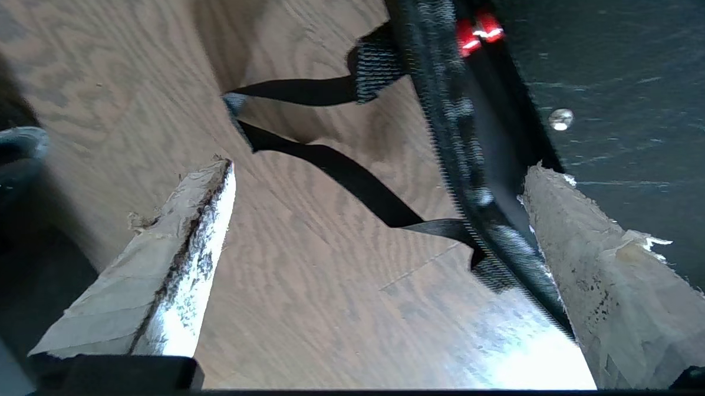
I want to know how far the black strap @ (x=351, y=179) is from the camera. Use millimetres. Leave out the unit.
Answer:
320
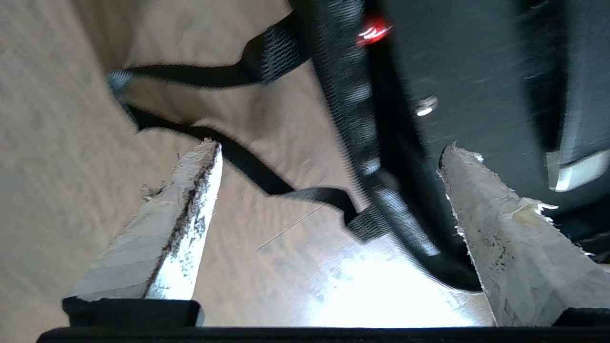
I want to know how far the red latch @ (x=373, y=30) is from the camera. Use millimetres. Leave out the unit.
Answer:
140
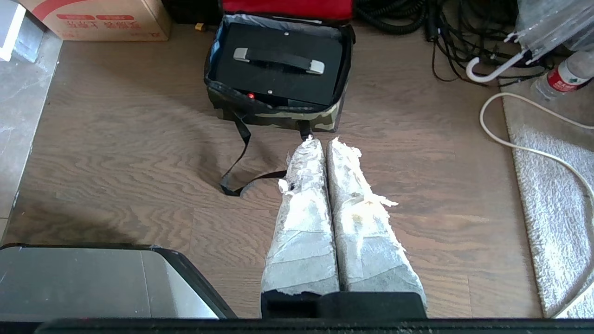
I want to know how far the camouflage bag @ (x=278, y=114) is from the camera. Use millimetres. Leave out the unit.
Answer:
606
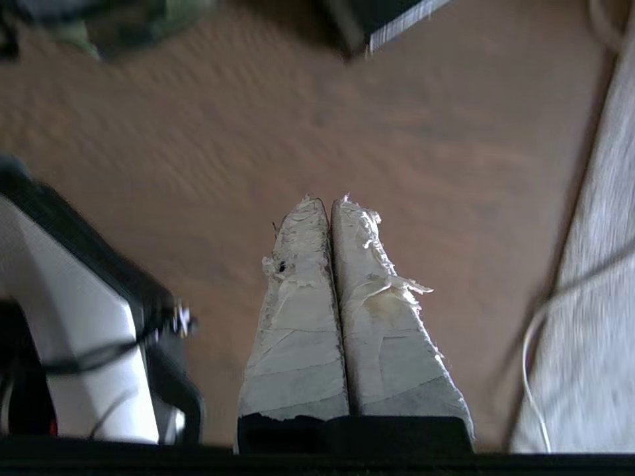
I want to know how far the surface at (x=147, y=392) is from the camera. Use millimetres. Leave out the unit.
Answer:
419
